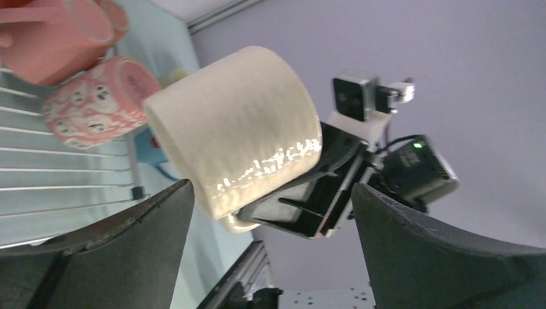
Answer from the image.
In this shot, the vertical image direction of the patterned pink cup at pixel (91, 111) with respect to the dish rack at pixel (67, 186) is up.
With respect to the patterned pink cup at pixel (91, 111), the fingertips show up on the right side of the frame.
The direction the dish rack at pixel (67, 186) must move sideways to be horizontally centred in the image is right.
